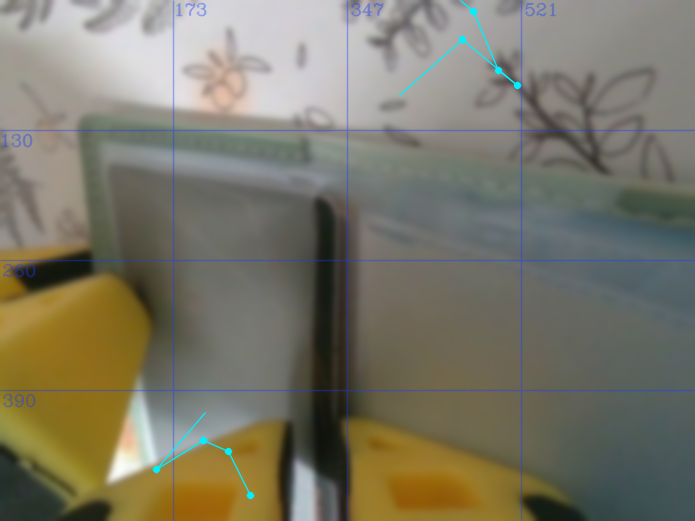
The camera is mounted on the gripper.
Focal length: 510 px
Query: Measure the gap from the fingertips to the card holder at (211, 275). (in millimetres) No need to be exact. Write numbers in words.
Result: thirty-seven millimetres
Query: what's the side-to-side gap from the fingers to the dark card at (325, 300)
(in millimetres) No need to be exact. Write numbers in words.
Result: two millimetres to the right
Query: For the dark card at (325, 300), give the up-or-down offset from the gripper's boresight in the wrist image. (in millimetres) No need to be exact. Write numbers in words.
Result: twenty-eight millimetres up
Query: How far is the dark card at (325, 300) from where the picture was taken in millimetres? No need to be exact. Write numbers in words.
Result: eighty-five millimetres
